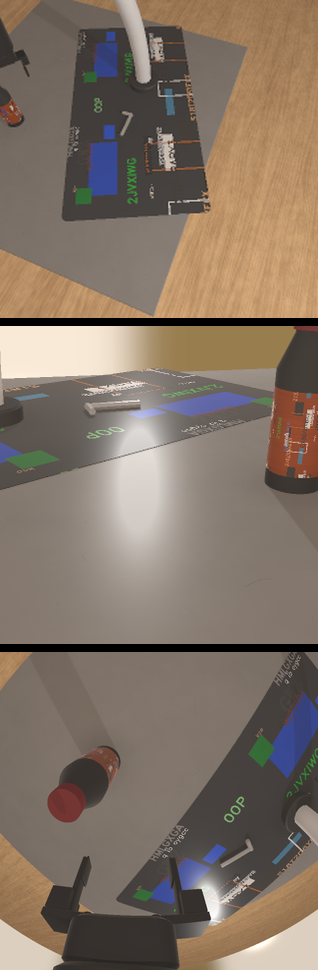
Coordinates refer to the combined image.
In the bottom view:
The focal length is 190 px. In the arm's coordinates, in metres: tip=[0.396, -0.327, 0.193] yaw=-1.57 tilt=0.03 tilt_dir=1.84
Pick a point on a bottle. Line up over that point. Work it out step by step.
Bottle: at (83, 783)
Spot straight below the gripper: (138, 787)
Gap right in the picture: about -0.041 m
Gap up in the picture: about 0.052 m
Picture right, in the arm's axes = (cos(yaw), sin(yaw)) = (cos(-1.57), sin(-1.57)) = (0.001, -1.000)
Picture up, in the arm's axes = (-sin(yaw), cos(yaw)) = (1.000, 0.001)
Move = gap right * picture right + gap up * picture up = -0.041 * (0.001, -1.000) + 0.052 * (1.000, 0.001) = (0.052, 0.041) m
Target = tip + move = (0.396, -0.327) + (0.052, 0.041) = (0.448, -0.286) m
Length of the move = sqrt(0.052^2 + 0.041^2) = 0.066 m
Lined up to begin with (within 0.02 m)? 0.066 >= 0.02, so no
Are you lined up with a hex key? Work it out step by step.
Hex key: at (238, 855)
Spot straight below the gripper: (138, 787)
Gap right in the picture: about 0.205 m
Gap up in the picture: about -0.136 m
Picture right, in the arm's axes = (cos(yaw), sin(yaw)) = (cos(-1.57), sin(-1.57)) = (0.001, -1.000)
Picture up, in the arm's axes = (-sin(yaw), cos(yaw)) = (1.000, 0.001)
Move = gap right * picture right + gap up * picture up = 0.205 * (0.001, -1.000) + (-0.136) * (1.000, 0.001) = (-0.136, -0.205) m
Target = tip + move = (0.396, -0.327) + (-0.136, -0.205) = (0.260, -0.532) m
Length of the move = sqrt((-0.136)^2 + (-0.205)^2) = 0.246 m
Lined up (within 0.02 m)? 0.246 >= 0.02, so no
